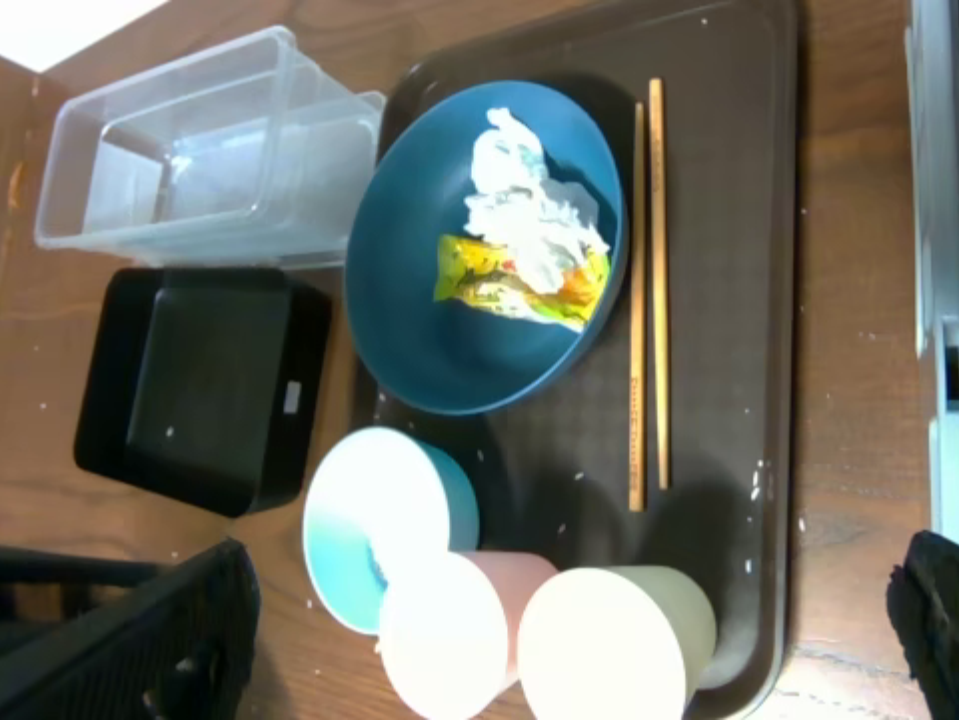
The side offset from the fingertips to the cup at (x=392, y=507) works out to 4 inches left.
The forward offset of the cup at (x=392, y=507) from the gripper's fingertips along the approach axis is 10 inches.
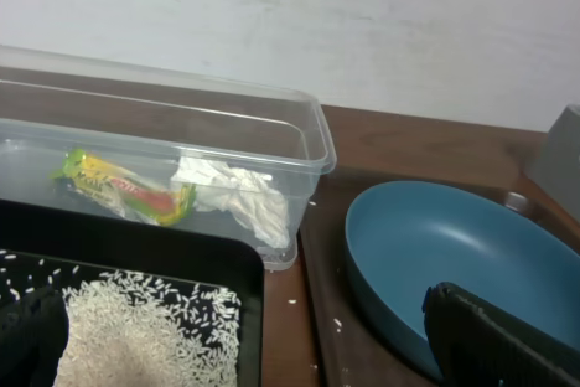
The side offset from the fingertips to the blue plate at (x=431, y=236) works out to 7 inches right.
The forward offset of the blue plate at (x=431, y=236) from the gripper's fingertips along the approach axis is 9 inches.
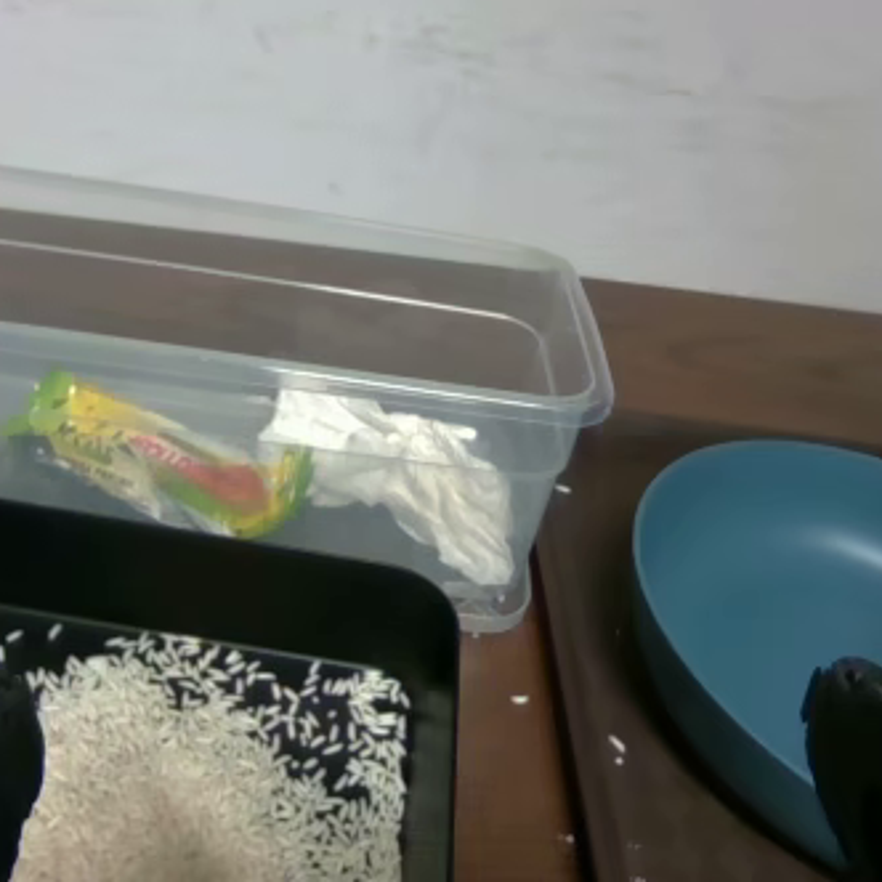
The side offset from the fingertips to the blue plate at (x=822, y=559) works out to 7 inches right.
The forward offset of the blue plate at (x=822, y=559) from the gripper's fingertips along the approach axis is 9 inches.
